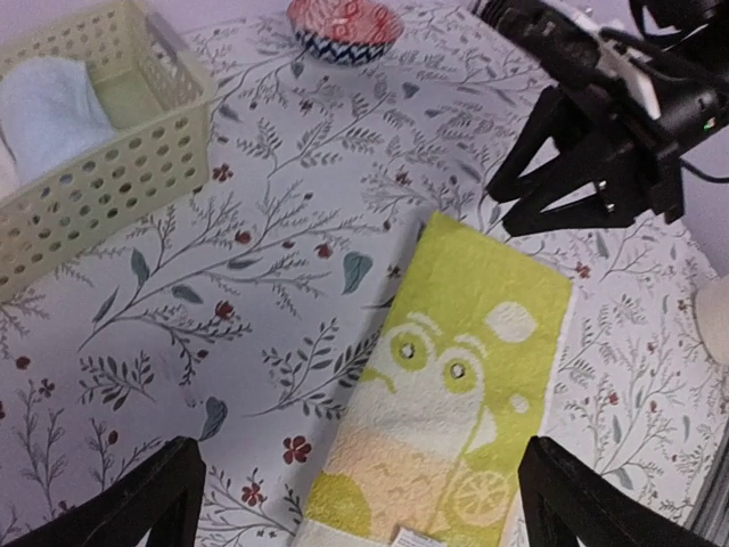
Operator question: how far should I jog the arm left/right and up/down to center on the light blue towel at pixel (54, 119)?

In its own frame, the gripper should go toward the light blue towel at pixel (54, 119) by 20.5 cm to the left and 9.5 cm up.

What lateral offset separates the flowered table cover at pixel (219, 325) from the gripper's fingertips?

Laterally, the flowered table cover at pixel (219, 325) lies away from the gripper tips by 8.6 cm to the left.

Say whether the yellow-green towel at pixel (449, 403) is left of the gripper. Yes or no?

no

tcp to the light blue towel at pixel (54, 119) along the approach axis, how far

For the fingertips to be even with the light blue towel at pixel (54, 119), the arm must advance 15.0 cm.

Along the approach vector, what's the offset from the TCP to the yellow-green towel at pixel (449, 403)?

For the fingertips to be even with the yellow-green towel at pixel (449, 403), the arm must advance 9.7 cm.

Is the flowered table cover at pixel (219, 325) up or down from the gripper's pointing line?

To aim directly at the flowered table cover at pixel (219, 325), the end effector must shift, in its own frame, down.

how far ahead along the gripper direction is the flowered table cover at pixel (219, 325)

The remaining forward travel before the fingers are even with the flowered table cover at pixel (219, 325) is 12.3 cm.

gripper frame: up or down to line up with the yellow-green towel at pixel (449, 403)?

To aim directly at the yellow-green towel at pixel (449, 403), the end effector must shift, in its own frame, down.

